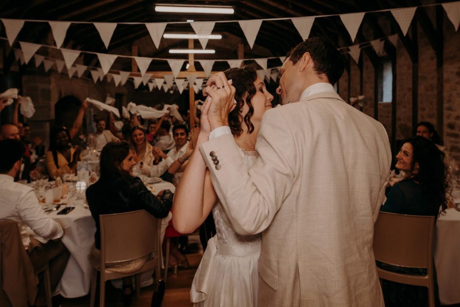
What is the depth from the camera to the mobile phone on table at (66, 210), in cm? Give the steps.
Opposite edges: (56, 214), (74, 207)
Real size across the view ≈ 15.5 cm
Size in pixels = √((74 − 56)² + (214 − 207)²) = 19 px
Focal length ≈ 370 px
Depth = focal length × real size / size in pixels = 370 × 15.5 / 19 = 301.8 cm
